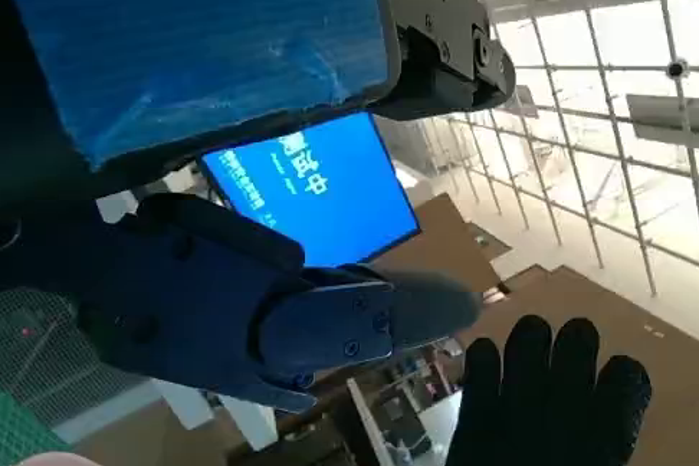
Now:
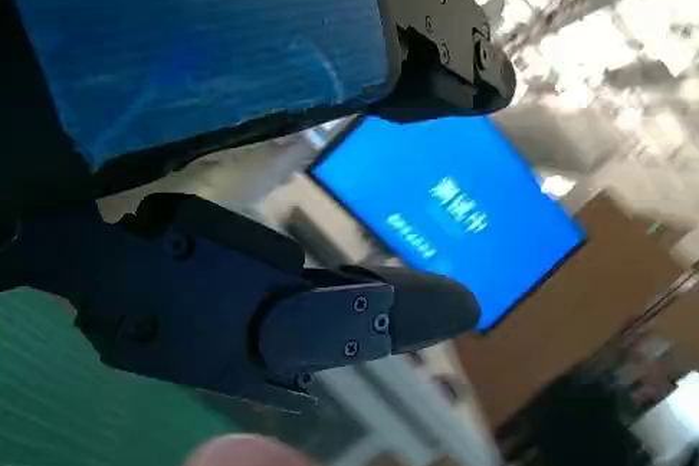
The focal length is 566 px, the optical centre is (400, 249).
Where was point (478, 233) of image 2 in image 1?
[319, 194]
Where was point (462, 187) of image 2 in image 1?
[310, 144]
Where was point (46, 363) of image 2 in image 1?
out of view
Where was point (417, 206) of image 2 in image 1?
[260, 149]
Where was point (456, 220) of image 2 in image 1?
[299, 175]
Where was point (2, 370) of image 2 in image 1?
out of view
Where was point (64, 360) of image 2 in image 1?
out of view
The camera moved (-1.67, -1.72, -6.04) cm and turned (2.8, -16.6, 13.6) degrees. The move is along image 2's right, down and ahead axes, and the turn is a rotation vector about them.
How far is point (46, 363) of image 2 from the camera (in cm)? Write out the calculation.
In image 1: out of view, so can't triangulate
Depth by eye ≈ 39.2 cm
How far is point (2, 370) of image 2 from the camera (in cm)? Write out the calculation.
In image 1: out of view, so can't triangulate
Depth by eye ≈ 35.4 cm
